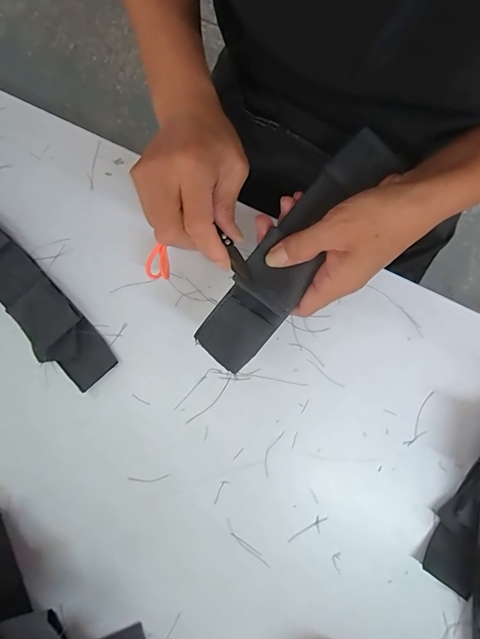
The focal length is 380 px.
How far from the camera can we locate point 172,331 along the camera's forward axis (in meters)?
0.36

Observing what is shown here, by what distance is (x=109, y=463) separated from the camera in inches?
13.92

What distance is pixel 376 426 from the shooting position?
0.35 metres

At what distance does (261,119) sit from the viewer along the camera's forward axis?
32.8 cm

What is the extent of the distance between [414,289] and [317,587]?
0.895 feet

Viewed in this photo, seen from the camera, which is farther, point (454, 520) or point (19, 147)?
point (19, 147)

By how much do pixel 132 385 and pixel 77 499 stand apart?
10.6 cm

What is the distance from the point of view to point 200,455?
353 mm

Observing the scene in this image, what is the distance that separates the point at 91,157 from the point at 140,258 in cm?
11.8

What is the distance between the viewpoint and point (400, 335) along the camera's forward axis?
36.0 cm

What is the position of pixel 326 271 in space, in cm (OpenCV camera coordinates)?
(5.7, -3.2, 25.0)

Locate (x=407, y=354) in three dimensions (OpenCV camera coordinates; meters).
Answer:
(0.156, 0.031, 0.358)

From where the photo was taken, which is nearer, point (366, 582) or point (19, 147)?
point (366, 582)

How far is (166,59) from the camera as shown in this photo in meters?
0.26

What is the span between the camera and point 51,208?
0.37 meters

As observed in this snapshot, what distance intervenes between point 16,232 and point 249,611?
1.302 ft

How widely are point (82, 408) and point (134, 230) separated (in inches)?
6.83

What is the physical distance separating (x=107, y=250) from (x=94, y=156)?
3.94 inches

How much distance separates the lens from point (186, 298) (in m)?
0.36

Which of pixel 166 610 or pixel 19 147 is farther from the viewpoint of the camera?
pixel 19 147

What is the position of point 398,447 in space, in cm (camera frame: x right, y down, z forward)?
(14.1, 11.2, 35.0)
